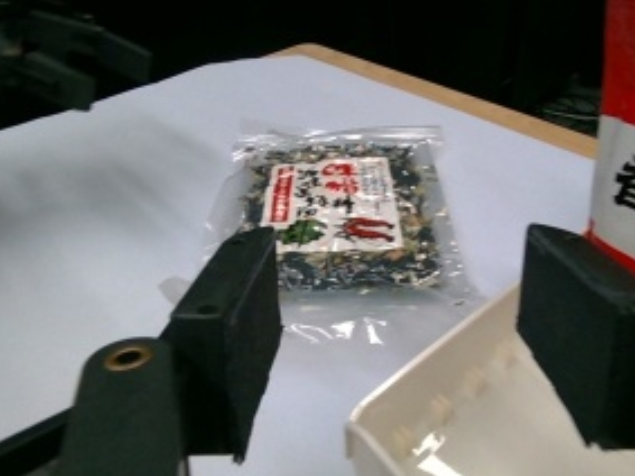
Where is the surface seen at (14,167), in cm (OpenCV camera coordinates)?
(-29.0, -6.9, 49.1)

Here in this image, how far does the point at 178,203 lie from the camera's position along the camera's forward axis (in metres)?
0.419

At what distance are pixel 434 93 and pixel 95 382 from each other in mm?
570

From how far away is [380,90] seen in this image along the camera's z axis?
0.562m

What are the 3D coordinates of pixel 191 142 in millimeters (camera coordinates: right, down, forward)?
(-125, -97, 502)

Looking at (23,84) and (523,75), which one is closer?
(23,84)

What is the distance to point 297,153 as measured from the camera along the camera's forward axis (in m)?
0.438

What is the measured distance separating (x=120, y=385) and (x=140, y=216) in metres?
0.366

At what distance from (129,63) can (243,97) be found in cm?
20.6

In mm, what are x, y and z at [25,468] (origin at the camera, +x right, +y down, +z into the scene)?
(-37, 29, 66)

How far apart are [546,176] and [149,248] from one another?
0.327 metres

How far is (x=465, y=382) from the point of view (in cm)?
24.0

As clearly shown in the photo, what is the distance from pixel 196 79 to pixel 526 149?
1.366ft

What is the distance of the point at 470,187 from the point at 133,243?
27.0 cm

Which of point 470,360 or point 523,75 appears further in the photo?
point 523,75

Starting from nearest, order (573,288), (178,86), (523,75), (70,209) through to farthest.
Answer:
(573,288) < (70,209) < (178,86) < (523,75)

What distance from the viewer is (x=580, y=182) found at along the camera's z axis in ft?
1.272

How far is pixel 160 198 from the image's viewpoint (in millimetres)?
427

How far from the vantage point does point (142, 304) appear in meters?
0.332

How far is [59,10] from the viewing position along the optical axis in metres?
0.364

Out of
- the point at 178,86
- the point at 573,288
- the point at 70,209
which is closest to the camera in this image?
the point at 573,288

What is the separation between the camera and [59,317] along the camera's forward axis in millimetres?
331

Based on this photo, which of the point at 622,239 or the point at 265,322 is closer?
the point at 265,322
